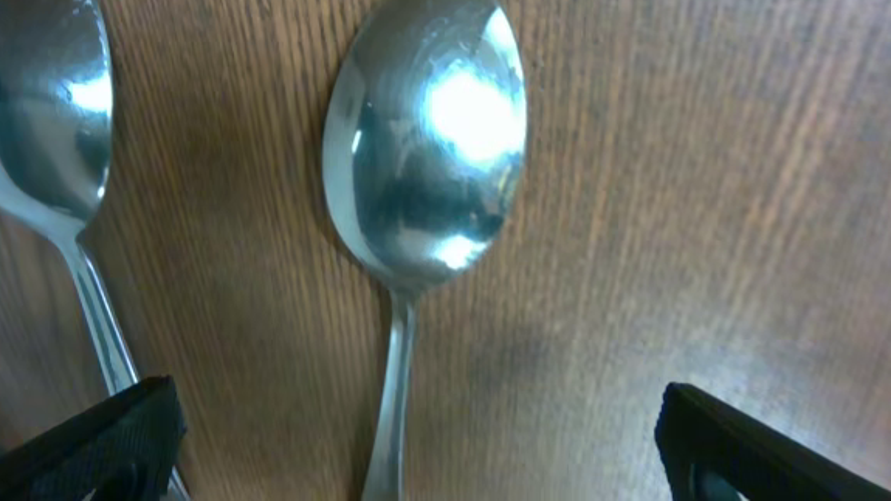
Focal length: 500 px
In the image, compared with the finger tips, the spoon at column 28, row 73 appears higher.
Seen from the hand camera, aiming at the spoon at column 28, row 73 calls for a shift up.
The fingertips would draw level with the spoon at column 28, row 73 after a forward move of 4 centimetres.
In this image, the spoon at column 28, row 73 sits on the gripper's left.
